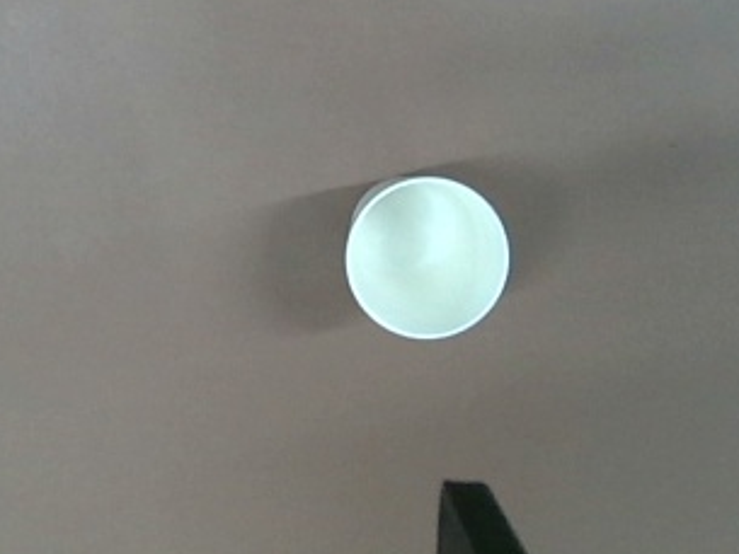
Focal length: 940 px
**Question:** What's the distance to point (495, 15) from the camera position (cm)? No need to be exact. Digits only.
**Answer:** 51

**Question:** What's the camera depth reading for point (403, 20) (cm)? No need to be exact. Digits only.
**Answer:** 51

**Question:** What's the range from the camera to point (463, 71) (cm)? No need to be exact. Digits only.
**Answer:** 52

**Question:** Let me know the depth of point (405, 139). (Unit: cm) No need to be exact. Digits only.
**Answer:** 52

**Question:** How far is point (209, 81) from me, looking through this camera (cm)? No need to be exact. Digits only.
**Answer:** 50

